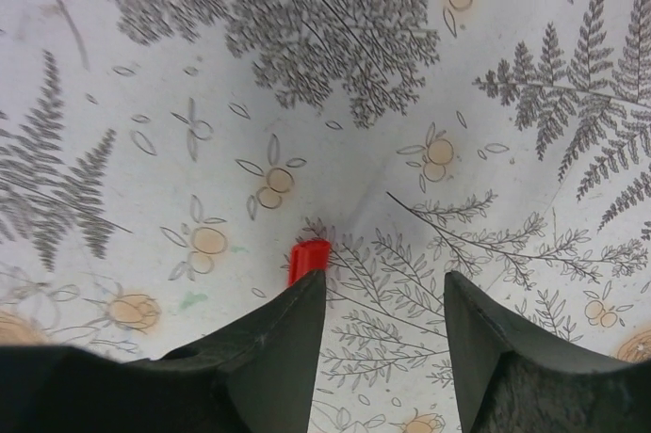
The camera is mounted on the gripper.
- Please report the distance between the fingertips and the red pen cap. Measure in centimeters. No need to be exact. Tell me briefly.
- That's about 3 centimetres.
